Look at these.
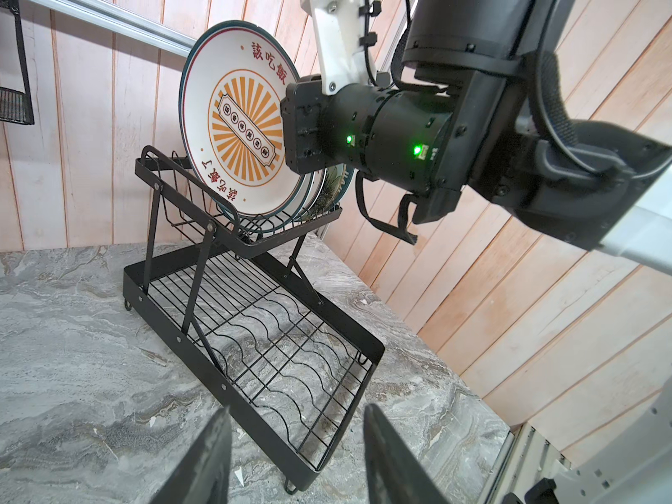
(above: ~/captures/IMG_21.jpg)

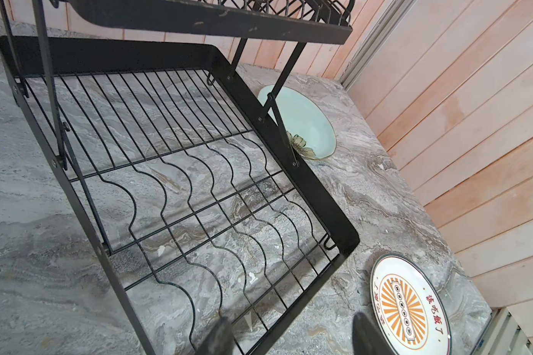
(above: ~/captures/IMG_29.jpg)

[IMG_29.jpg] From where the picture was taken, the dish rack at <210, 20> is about 6.4 inches away.
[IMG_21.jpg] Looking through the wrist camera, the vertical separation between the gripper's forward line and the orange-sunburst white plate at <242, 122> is 2.9 inches up.
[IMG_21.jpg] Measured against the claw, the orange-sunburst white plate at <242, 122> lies left.
